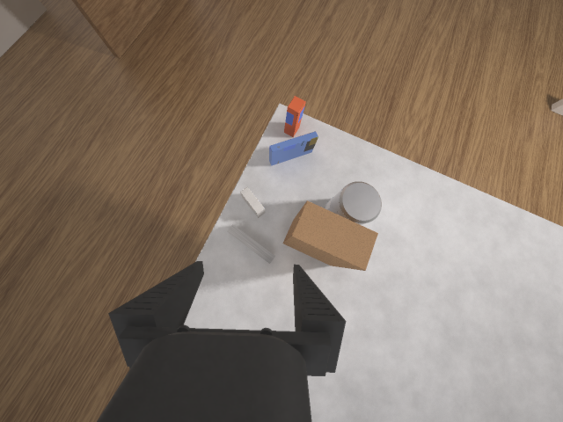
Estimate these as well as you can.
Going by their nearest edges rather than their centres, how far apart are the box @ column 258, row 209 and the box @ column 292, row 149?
3.2 inches.
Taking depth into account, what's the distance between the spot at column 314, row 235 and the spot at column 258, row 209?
6.0 inches.
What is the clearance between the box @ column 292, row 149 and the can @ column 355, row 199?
4.7 inches.
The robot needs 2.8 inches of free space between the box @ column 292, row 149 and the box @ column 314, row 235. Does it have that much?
Yes.
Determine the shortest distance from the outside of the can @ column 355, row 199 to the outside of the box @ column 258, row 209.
4.9 inches.
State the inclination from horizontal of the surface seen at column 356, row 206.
0 degrees.
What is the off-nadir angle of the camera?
13 degrees.
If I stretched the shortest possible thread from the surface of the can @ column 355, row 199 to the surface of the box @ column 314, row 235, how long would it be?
0.7 inches.
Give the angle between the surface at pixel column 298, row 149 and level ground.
90 degrees.
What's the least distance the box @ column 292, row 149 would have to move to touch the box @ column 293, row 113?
1.4 inches.
